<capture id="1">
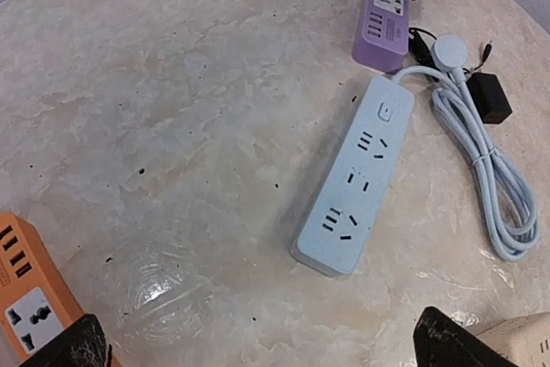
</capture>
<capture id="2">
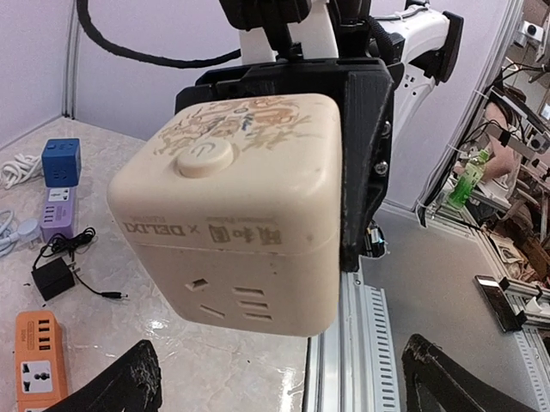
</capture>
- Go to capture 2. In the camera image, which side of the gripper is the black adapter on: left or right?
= left
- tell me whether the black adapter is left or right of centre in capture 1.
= right
